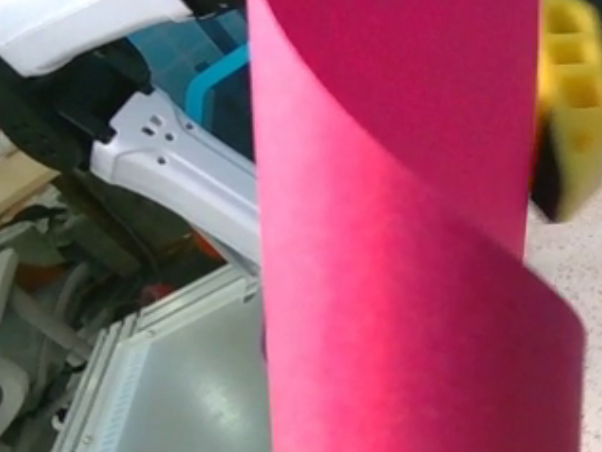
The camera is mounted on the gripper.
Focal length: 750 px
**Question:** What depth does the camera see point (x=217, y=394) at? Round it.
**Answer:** 0.83 m.

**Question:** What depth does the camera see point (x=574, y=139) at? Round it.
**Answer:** 0.17 m.

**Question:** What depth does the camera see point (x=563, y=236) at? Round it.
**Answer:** 0.65 m.

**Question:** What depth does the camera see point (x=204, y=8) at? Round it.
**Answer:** 0.35 m.

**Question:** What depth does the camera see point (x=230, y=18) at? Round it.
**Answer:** 0.80 m.

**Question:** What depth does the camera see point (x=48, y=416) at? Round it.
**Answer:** 2.13 m.

